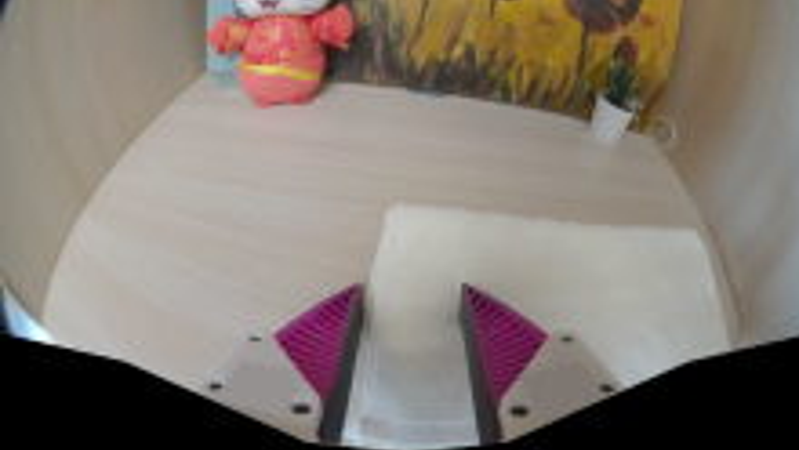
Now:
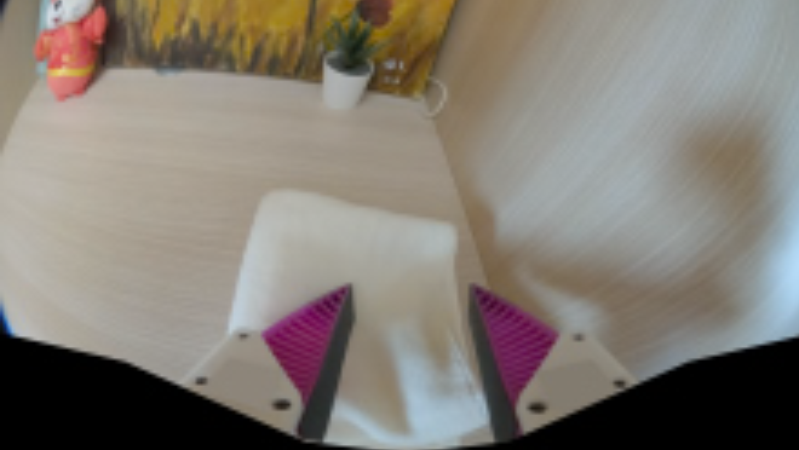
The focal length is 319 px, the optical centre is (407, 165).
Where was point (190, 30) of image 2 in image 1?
[463, 54]
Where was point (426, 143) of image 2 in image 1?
[668, 172]
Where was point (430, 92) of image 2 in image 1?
[658, 129]
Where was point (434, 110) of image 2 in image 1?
[666, 144]
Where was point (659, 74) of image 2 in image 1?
out of view
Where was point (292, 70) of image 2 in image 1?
[562, 105]
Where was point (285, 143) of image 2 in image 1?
[587, 170]
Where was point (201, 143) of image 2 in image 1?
[516, 166]
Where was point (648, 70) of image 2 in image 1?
out of view
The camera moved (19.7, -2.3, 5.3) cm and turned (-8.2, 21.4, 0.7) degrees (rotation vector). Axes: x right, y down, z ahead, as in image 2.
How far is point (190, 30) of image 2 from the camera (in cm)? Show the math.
In image 1: (463, 54)
Lens distortion: too large to triangulate
Depth by eye ≈ 29.3 cm
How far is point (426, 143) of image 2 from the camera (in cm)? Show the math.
In image 1: (668, 172)
Lens distortion: too large to triangulate
Depth by eye ≈ 38.5 cm
